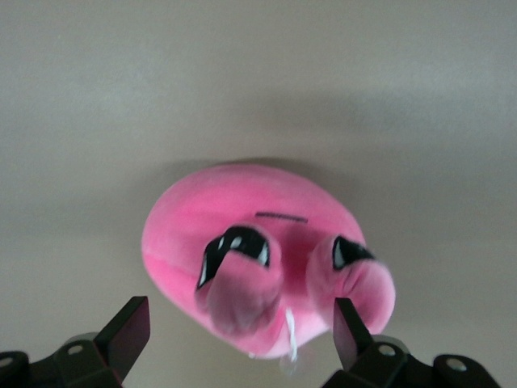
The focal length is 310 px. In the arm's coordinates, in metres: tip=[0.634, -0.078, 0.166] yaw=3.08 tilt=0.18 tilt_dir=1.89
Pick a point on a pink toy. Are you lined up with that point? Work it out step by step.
Pink toy: pixel (250, 246)
Going straight down, the gripper lands at: (241, 298)
Error right in the picture: about 0.007 m
Error up in the picture: about 0.022 m
Picture right, in the arm's axes = (cos(yaw), sin(yaw)) = (cos(3.08), sin(3.08)) = (-0.998, 0.062)
Picture up, in the arm's axes = (-sin(yaw), cos(yaw)) = (-0.062, -0.998)
Move = error right * picture right + error up * picture up = 0.007 * (-0.998, 0.062) + 0.022 * (-0.062, -0.998) = (-0.008, -0.022) m
New position = tip + move = (0.634, -0.078) + (-0.008, -0.022) = (0.626, -0.100) m
Length of the move = sqrt((-0.008)^2 + (-0.022)^2) = 0.023 m
Lined up (within 0.02 m)? 0.023 >= 0.02, so no
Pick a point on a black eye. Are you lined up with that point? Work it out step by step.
Black eye: pixel (347, 252)
Going straight down, the gripper lands at: (241, 298)
Error right in the picture: about 0.065 m
Error up in the picture: about 0.021 m
Picture right, in the arm's axes = (cos(yaw), sin(yaw)) = (cos(3.08), sin(3.08)) = (-0.998, 0.062)
Picture up, in the arm's axes = (-sin(yaw), cos(yaw)) = (-0.062, -0.998)
Move = error right * picture right + error up * picture up = 0.065 * (-0.998, 0.062) + 0.021 * (-0.062, -0.998) = (-0.066, -0.017) m
New position = tip + move = (0.634, -0.078) + (-0.066, -0.017) = (0.568, -0.095) m
Length of the move = sqrt((-0.066)^2 + (-0.017)^2) = 0.068 m
Lined up (within 0.02 m)? 0.068 >= 0.02, so no
